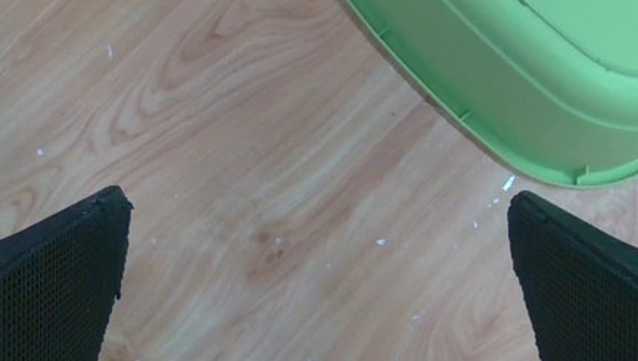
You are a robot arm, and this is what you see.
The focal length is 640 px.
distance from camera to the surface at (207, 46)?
approx. 13.1 inches
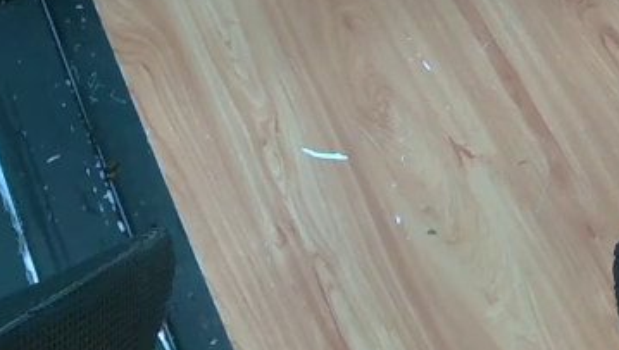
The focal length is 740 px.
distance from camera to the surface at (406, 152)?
approx. 21.3 inches
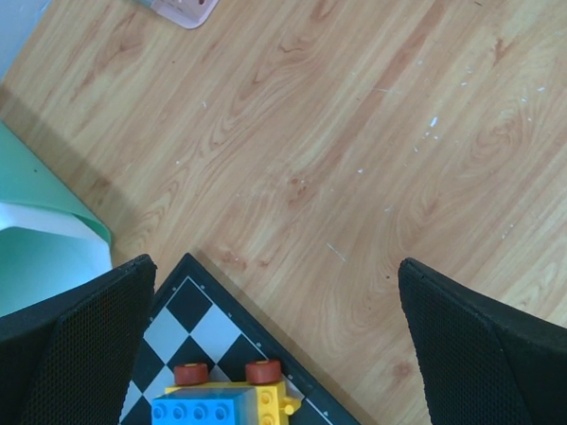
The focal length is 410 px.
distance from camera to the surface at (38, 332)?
approx. 3.1 inches
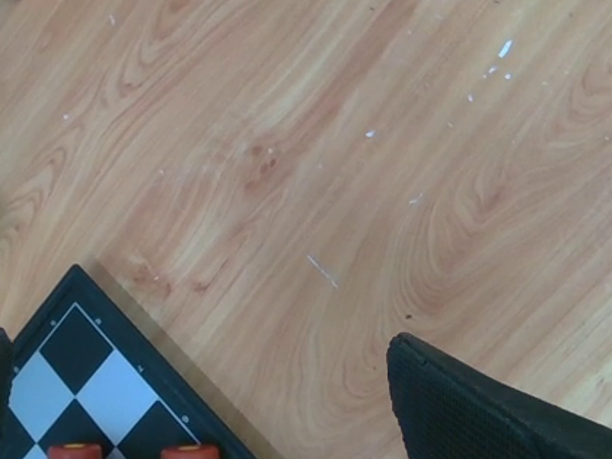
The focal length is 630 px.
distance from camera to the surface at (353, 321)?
approx. 12.1 inches
